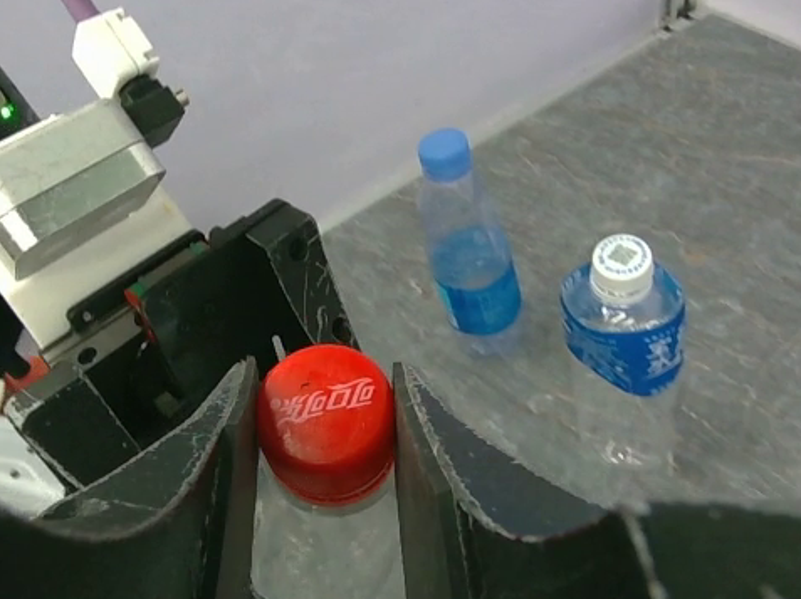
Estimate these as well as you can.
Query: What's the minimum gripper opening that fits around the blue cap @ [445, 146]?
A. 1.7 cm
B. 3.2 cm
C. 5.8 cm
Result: B
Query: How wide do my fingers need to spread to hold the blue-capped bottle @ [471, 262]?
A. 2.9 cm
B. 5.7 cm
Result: B
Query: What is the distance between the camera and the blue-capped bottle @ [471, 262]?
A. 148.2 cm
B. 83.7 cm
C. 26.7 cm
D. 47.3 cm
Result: D
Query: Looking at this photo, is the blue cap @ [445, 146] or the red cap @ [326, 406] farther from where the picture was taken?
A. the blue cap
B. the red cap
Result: A
